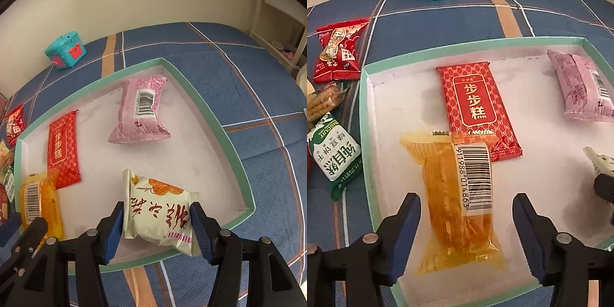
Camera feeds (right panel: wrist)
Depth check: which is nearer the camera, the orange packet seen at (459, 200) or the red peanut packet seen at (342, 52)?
the orange packet
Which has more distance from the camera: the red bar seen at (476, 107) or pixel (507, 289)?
the red bar seen at (476, 107)
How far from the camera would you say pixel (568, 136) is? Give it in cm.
roughly 19.5 cm
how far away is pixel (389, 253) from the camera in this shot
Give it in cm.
roughly 7.0 cm
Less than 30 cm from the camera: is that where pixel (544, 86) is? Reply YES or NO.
YES
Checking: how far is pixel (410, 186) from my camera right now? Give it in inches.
roughly 6.8 in
